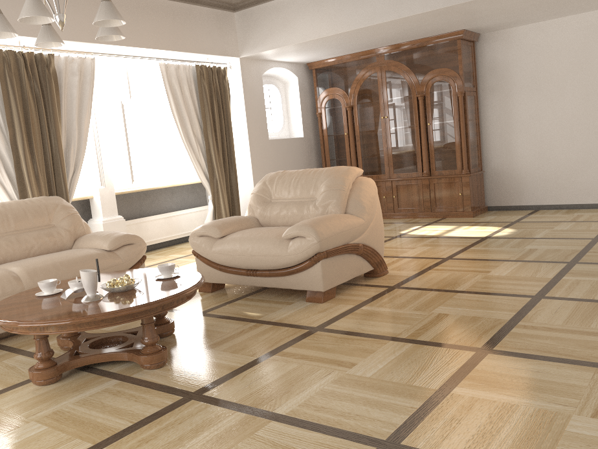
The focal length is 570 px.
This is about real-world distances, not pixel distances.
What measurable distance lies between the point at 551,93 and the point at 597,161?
98 cm

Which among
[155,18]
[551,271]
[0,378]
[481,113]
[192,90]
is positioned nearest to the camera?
[0,378]

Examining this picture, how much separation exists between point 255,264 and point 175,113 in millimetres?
3114

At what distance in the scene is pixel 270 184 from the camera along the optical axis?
16.0 feet

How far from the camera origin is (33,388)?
2914mm

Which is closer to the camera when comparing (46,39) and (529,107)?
(46,39)

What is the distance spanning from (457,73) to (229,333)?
5021mm

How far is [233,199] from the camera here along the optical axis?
7332 mm

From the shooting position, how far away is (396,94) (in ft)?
25.1

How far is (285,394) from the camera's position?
254 centimetres

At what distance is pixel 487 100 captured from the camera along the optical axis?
7513mm

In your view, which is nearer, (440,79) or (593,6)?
(593,6)

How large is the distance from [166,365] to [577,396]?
1.97 meters

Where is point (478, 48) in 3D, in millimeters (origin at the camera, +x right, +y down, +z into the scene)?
(2333, -2287, 7473)

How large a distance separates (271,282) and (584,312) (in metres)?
2.06

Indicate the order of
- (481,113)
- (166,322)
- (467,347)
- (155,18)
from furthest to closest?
(481,113), (155,18), (166,322), (467,347)

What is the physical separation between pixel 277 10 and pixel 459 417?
5.76 meters

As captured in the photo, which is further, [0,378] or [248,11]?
[248,11]

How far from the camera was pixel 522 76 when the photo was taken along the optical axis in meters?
7.21

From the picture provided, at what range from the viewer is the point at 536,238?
547cm

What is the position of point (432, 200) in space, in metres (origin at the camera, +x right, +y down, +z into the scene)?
(1.75, -0.31, 7.55)

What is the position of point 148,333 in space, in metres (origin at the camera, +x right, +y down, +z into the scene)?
(-0.79, 0.57, 3.01)

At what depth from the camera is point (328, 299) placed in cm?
402
